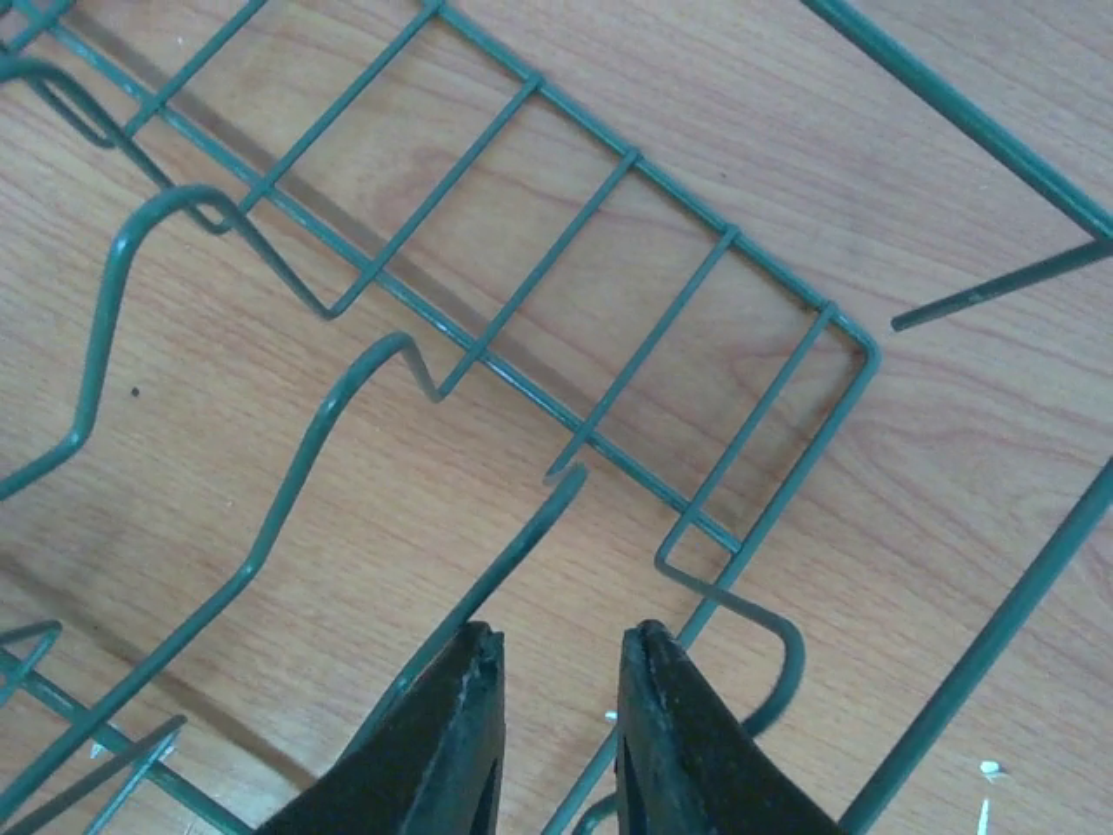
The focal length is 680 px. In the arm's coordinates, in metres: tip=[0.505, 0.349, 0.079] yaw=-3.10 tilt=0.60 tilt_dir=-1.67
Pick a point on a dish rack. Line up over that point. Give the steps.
Dish rack: pixel (59, 91)
Going straight down, the gripper lands at: (542, 584)
Offset right in the image ≈ -0.111 m
Offset up in the image ≈ 0.115 m
Image right, in the arm's axes = (cos(yaw), sin(yaw)) = (cos(-3.10), sin(-3.10)) = (-0.999, -0.042)
Image up, in the arm's axes = (-sin(yaw), cos(yaw)) = (0.042, -0.999)
Move = offset right × image right + offset up × image up = -0.111 × (-0.999, -0.042) + 0.115 × (0.042, -0.999) = (0.116, -0.110) m
Target = tip + move = (0.505, 0.349) + (0.116, -0.110) = (0.621, 0.239) m
Length of the move = √(0.116² + (-0.110)²) = 0.160 m
Lined up already (within 0.02 m)? 0.160 ≥ 0.02, so no
